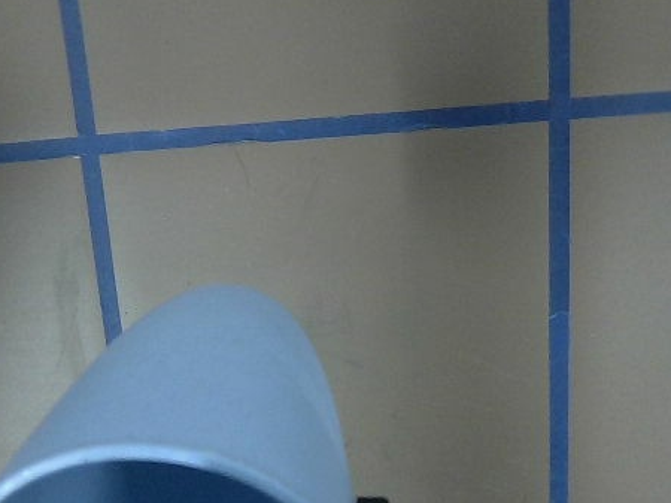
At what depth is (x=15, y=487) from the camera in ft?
0.37

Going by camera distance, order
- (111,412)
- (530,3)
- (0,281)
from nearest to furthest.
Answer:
(111,412), (530,3), (0,281)

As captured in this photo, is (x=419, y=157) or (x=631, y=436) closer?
(x=419, y=157)

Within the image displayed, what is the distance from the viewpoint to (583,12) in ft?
1.09

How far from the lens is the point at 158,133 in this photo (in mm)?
348

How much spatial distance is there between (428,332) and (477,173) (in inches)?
3.29

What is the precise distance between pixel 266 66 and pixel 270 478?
0.857 ft

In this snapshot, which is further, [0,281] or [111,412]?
[0,281]

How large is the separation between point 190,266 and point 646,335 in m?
0.23

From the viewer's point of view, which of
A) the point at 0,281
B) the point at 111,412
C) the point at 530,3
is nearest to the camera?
the point at 111,412

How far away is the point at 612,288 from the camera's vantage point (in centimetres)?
35.4

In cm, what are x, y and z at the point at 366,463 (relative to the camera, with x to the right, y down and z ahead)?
(1.7, 11.6, 37.6)

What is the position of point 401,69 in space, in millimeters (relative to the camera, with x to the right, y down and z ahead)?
(31, -87, 339)

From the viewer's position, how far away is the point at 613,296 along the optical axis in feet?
1.16

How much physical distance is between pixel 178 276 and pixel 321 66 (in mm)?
129

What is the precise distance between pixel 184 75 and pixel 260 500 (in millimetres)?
227

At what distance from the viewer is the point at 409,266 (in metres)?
0.35

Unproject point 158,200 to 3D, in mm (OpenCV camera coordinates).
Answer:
(-91, -26, 354)

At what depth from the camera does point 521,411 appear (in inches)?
14.46

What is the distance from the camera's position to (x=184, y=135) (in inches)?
13.69

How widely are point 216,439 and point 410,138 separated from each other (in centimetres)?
25.2

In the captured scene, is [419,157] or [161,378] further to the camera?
[419,157]

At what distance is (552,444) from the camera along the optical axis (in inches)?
14.57
